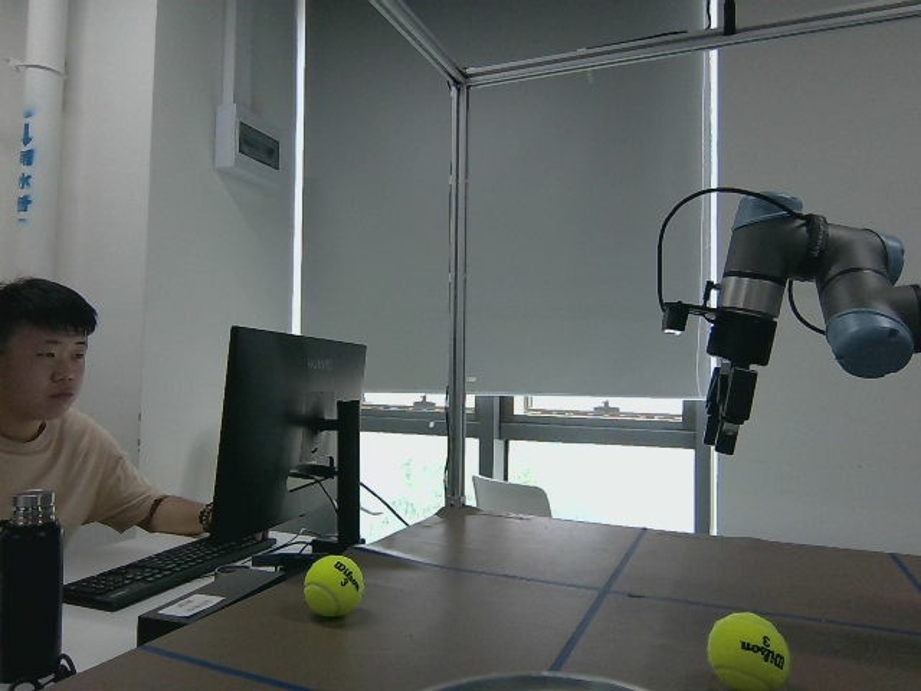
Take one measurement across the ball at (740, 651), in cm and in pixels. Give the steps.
True size ≈ 6.8 cm
Opposite edges: (707, 651), (787, 651)
Size in the image = 787 - 707 = 80 px
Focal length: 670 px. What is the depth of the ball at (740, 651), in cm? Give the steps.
Depth = focal length × true size / size in the image = 670 × 6.8 / 80 = 57.0 cm
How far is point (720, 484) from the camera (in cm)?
227.3
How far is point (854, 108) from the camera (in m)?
2.175
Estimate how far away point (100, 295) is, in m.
2.196
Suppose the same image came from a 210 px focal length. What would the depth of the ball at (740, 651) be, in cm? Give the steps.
Depth = focal length × true size / size in the image = 210 × 6.8 / 80 = 17.9 cm
